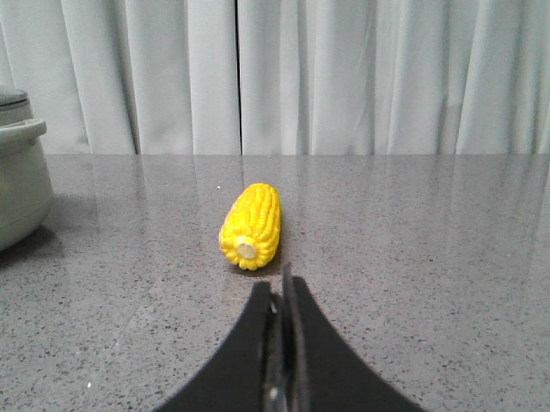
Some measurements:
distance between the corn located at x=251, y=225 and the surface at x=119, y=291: 117 mm.
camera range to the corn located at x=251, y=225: 350 mm.
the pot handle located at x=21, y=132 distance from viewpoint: 345 mm.
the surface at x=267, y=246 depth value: 350 mm.
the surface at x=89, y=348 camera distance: 275 mm.
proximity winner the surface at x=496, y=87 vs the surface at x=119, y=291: The surface at x=119, y=291.
